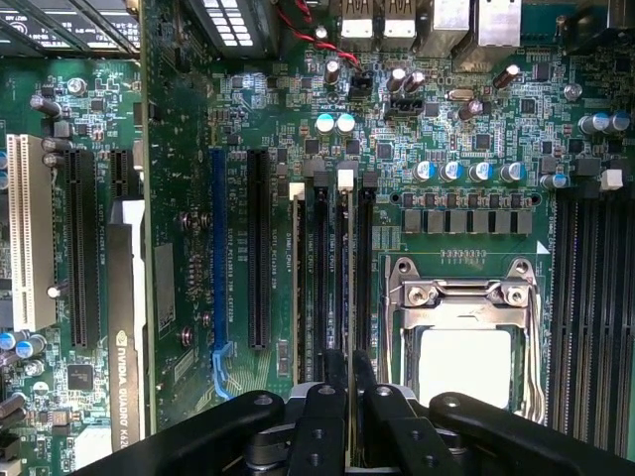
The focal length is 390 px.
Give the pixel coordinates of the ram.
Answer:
(349, 297)

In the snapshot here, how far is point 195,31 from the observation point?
0.483 feet

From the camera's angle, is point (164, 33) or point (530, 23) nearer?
point (164, 33)

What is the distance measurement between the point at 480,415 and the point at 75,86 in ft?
0.676

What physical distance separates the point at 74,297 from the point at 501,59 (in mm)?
215

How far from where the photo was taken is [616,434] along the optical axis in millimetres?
188

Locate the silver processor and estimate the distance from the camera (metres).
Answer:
(462, 361), 0.180 metres

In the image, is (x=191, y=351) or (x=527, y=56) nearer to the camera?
(x=191, y=351)

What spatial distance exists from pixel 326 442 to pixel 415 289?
10.9 centimetres

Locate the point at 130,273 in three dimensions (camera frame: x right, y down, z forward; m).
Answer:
(-0.055, 0.009, 0.114)

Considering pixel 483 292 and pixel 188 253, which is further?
pixel 483 292

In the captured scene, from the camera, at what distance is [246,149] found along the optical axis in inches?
7.12

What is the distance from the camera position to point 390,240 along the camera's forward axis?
183 millimetres

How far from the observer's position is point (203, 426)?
0.089m

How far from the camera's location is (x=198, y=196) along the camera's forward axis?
0.153m

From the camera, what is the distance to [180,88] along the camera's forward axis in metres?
0.133

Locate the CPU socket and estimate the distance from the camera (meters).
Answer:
(464,336), 0.179 meters

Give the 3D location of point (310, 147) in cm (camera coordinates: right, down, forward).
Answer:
(-0.3, -4.4, 18.0)

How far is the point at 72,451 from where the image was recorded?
0.618 feet

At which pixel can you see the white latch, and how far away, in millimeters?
(346,178), 164 millimeters

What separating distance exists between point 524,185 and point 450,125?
0.045 meters
